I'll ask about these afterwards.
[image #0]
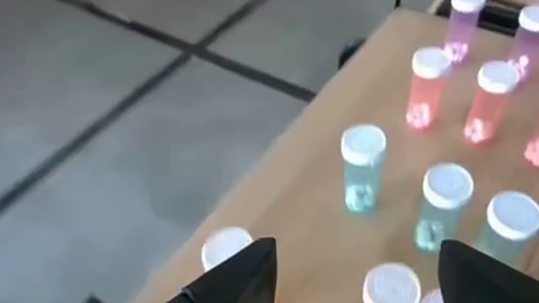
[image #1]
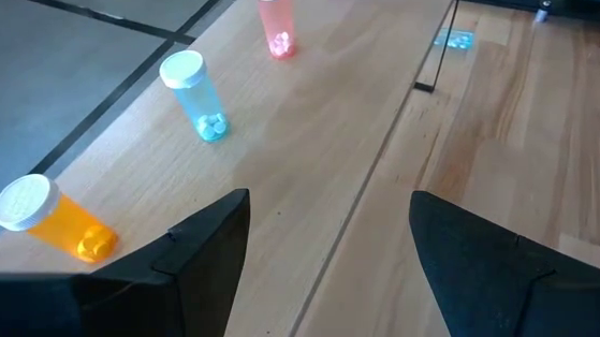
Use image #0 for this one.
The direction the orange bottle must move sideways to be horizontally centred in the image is left.
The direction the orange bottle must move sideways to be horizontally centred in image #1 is right.
